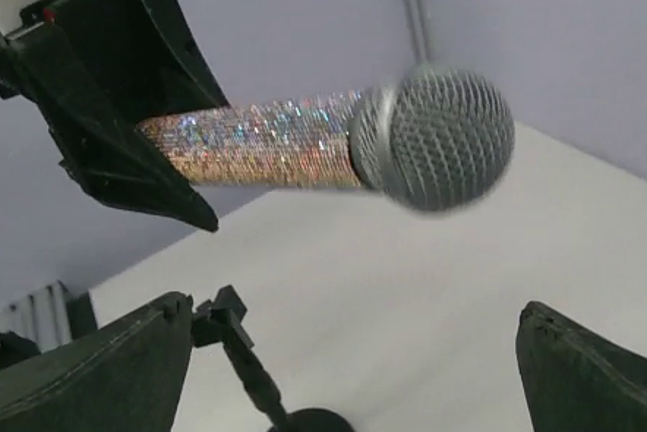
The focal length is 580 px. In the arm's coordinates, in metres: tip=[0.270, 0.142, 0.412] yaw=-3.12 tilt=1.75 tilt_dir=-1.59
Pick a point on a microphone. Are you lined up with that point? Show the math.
Microphone: pixel (426, 139)
Where the gripper would land if lowered vertically: below the image
Gap right in the image ≈ 0.026 m
Gap up in the image ≈ 0.061 m
Image right, in the arm's axes = (cos(yaw), sin(yaw)) = (cos(-3.12), sin(-3.12)) = (-1.000, -0.022)
Image up, in the arm's axes = (-sin(yaw), cos(yaw)) = (0.022, -1.000)
Move = gap right * image right + gap up * image up = 0.026 * (-1.000, -0.022) + 0.061 * (0.022, -1.000) = (-0.025, -0.062) m
New position = tip + move = (0.270, 0.142) + (-0.025, -0.062) = (0.245, 0.080) m
Distance to move = sqrt((-0.025)^2 + (-0.062)^2) = 0.067 m
Lined up (within 0.02 m)? 0.067 >= 0.02, so no
